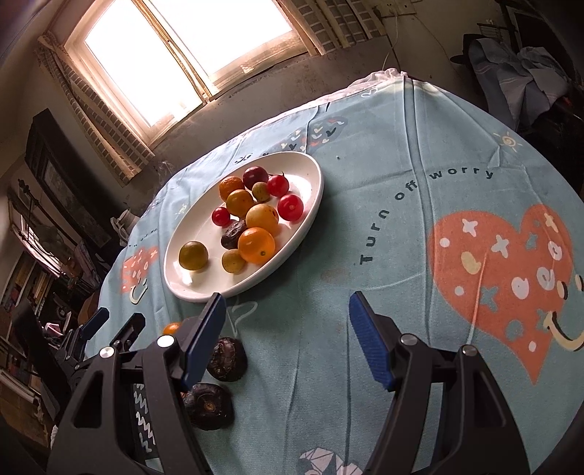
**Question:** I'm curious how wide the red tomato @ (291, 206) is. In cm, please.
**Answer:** 2.8 cm

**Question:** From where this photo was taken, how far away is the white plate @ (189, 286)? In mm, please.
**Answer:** 264 mm

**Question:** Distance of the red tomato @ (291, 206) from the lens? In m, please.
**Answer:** 0.239 m

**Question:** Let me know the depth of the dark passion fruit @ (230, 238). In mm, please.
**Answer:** 259 mm

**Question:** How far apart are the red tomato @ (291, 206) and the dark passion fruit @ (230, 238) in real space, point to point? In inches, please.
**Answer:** 3.2 in

